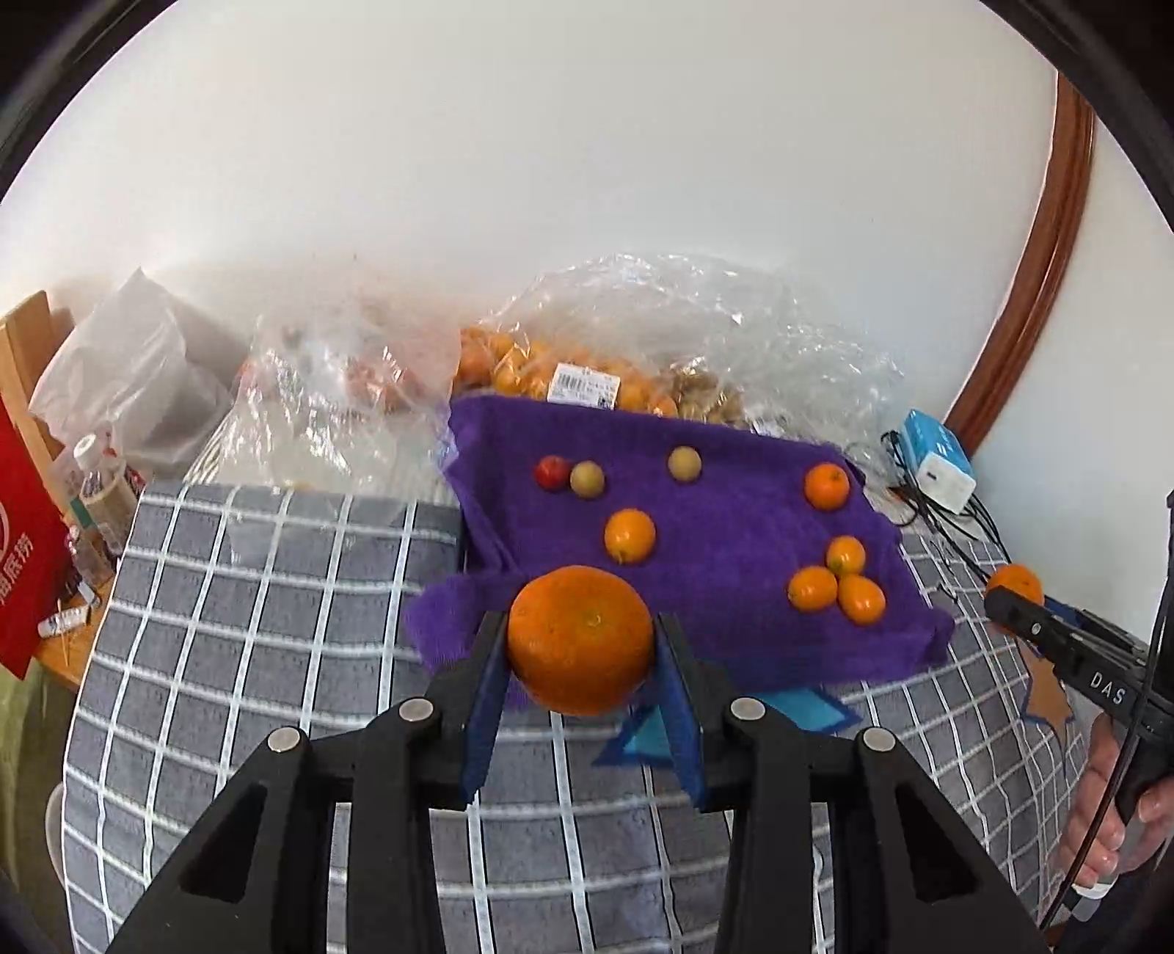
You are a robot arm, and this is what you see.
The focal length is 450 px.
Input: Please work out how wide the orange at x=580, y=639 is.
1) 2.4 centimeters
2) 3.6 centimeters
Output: 2
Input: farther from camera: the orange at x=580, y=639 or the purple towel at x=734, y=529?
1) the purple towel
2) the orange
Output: 1
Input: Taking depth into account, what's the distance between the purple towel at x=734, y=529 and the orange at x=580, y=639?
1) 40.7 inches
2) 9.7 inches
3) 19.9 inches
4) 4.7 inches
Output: 2
